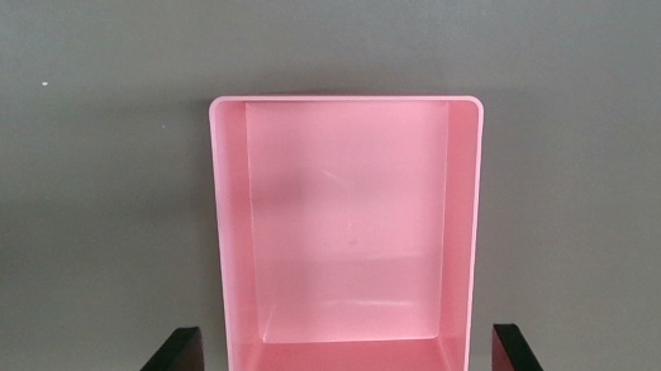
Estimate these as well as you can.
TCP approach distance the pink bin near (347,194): 39 cm.
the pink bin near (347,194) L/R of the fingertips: Left.
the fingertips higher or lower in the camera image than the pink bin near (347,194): Lower.
